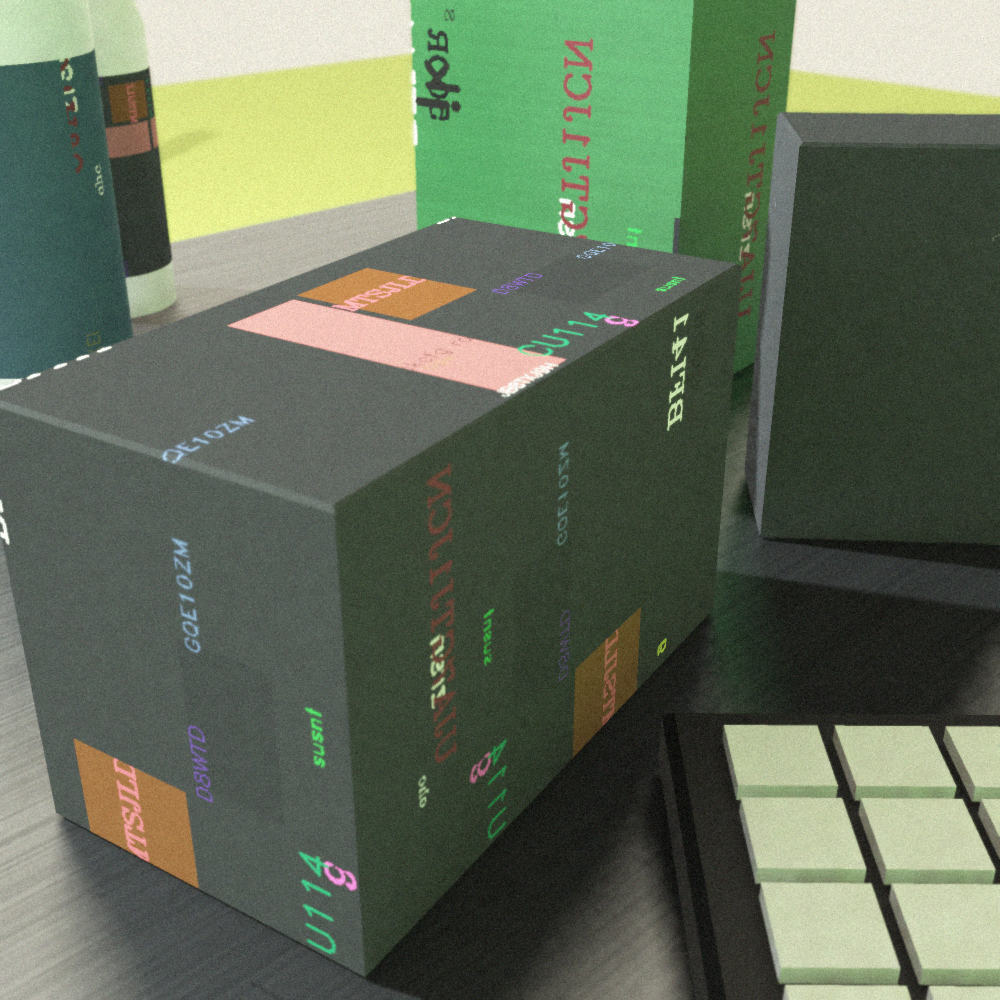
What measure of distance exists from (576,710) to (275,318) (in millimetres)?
88

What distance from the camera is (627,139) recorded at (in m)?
0.362

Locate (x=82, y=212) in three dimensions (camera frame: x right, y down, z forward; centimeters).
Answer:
(-11.8, -8.1, 36.6)

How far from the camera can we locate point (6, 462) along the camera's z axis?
0.193 metres

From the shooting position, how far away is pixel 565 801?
0.756ft

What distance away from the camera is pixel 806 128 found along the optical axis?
289 millimetres

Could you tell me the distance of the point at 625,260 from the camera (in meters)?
0.253

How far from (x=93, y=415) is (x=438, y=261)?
90 millimetres

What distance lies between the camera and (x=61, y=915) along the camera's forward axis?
20.6 centimetres

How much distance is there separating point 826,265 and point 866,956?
160 millimetres

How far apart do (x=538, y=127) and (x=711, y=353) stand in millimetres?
156

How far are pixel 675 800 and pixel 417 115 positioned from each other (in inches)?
10.37

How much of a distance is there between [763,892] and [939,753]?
0.048 m

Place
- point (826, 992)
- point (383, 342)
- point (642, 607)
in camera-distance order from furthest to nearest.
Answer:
1. point (642, 607)
2. point (383, 342)
3. point (826, 992)

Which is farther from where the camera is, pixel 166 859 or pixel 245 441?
pixel 166 859

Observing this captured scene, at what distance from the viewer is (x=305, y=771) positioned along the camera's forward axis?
0.597ft

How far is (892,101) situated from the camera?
472.1 cm

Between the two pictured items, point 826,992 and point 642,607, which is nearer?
point 826,992

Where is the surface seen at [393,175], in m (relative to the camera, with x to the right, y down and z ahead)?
(-0.301, -0.917, 3.655)

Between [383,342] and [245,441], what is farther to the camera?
[383,342]

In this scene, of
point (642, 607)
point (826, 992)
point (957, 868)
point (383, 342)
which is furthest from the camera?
point (642, 607)

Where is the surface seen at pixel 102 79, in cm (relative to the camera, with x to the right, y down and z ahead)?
(-13.3, -14.1, 43.2)

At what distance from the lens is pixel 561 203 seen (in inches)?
15.12
